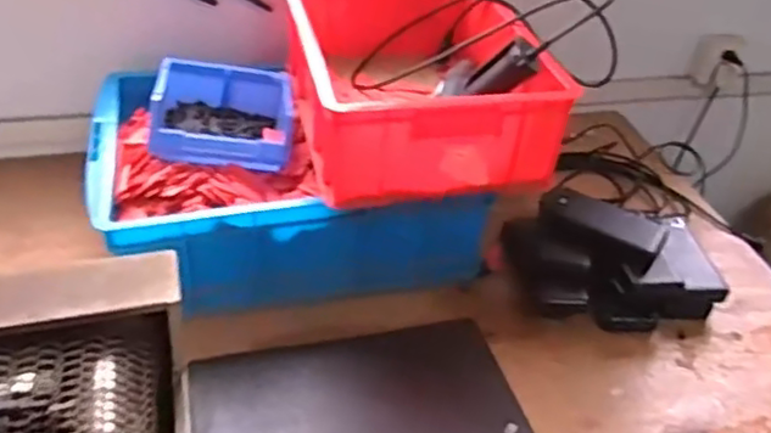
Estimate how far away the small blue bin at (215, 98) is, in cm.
100.6
